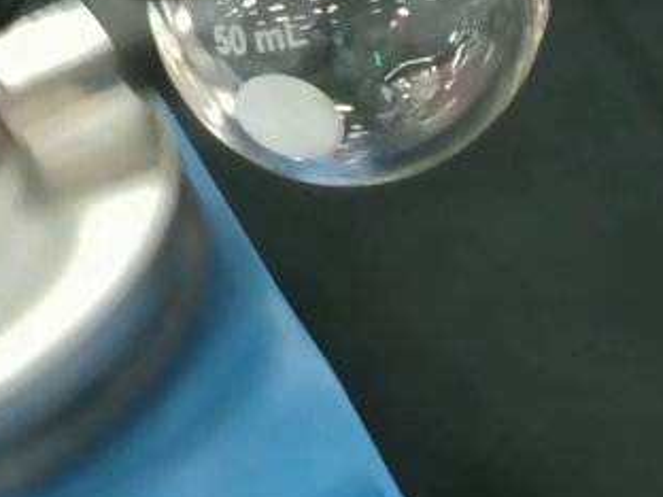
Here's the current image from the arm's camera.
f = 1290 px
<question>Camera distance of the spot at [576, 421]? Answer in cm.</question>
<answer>The spot at [576, 421] sits 34.2 cm from the camera.</answer>
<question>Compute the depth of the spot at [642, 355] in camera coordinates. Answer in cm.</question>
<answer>In this image, the depth of the spot at [642, 355] is roughly 35.6 cm.</answer>
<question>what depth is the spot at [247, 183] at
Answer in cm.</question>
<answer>From where the picture was taken, the spot at [247, 183] is about 43.9 cm away.</answer>
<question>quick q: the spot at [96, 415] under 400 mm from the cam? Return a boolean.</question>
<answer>True</answer>
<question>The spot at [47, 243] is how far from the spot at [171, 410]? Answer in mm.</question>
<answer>Going straight from the spot at [171, 410] to the spot at [47, 243] covers 47 mm.</answer>
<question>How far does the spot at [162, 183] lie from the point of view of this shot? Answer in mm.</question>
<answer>In this image, the depth of the spot at [162, 183] is roughly 297 mm.</answer>
